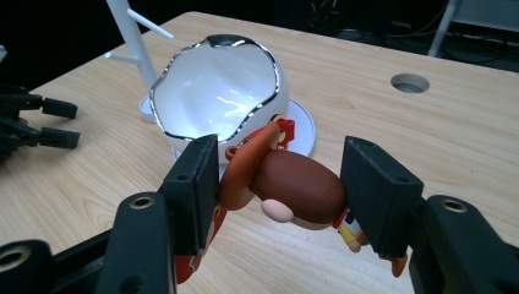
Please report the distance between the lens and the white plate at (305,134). 30.3 centimeters
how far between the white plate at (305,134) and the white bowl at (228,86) 10.6 centimeters
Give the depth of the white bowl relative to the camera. 31.3 centimeters
